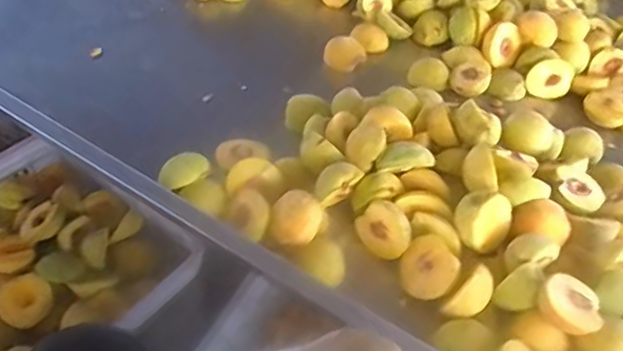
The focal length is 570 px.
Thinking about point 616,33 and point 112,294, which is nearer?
point 112,294

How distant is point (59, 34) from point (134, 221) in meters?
0.331

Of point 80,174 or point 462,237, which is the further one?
point 80,174

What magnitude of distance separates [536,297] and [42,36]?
31.55 inches

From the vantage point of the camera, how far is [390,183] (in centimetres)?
59.6

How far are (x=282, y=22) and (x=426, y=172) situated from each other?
1.746ft

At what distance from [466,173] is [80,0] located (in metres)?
0.712

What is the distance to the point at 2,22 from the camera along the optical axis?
891 mm

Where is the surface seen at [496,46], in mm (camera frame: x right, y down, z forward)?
(275, -192, 841)

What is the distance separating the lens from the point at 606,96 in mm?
789

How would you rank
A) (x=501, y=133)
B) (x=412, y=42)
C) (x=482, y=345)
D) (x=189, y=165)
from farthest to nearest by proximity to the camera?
(x=412, y=42) > (x=501, y=133) > (x=189, y=165) > (x=482, y=345)

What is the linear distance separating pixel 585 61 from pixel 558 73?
79 millimetres

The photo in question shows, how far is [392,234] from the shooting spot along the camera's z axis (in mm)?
576

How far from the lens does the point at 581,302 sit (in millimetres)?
513

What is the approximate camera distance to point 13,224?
0.792 metres

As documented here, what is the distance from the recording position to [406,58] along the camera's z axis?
88.3 centimetres

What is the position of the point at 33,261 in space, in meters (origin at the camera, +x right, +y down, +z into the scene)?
(-0.379, 0.117, 0.771)

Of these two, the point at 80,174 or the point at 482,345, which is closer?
the point at 482,345

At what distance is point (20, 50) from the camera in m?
0.883

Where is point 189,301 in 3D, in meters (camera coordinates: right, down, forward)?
(-0.158, 0.163, 0.730)

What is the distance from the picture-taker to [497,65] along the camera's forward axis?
0.842 meters

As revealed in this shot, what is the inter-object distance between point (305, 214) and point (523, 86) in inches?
17.32

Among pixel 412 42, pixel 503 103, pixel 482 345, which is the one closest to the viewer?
pixel 482 345
